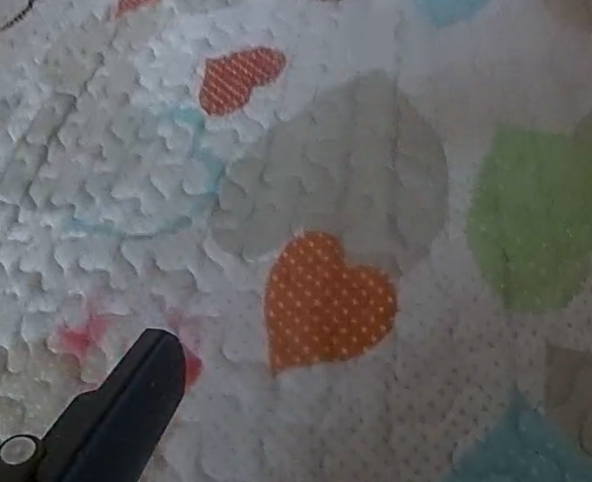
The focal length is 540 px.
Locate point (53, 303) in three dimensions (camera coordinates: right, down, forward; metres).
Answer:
(-0.122, 0.033, 0.248)

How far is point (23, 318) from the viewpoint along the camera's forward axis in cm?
24.5

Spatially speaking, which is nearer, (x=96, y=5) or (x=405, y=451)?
(x=405, y=451)

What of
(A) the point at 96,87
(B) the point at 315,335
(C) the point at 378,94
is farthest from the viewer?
(A) the point at 96,87

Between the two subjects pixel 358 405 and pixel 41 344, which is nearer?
pixel 358 405

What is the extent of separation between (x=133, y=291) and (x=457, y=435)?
155 millimetres

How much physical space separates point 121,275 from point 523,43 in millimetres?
250

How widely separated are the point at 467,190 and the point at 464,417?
102mm

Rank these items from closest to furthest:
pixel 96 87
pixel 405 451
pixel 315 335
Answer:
pixel 405 451
pixel 315 335
pixel 96 87

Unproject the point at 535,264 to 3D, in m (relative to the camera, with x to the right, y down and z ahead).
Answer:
(0.093, 0.011, 0.194)

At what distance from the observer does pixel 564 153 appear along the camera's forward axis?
220 mm

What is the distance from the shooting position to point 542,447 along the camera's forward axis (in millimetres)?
155

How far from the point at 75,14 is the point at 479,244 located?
40.6 cm

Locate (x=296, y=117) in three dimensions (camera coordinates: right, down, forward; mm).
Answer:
(-1, -67, 286)

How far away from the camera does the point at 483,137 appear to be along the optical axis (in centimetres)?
24.0

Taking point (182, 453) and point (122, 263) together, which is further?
point (122, 263)

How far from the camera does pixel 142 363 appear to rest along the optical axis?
0.100m

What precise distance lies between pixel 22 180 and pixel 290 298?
0.207 meters

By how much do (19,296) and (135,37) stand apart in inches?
8.65

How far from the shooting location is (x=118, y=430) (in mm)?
86

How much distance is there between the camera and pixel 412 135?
25.4cm

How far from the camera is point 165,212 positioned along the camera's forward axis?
0.884 ft

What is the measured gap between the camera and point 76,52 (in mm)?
382
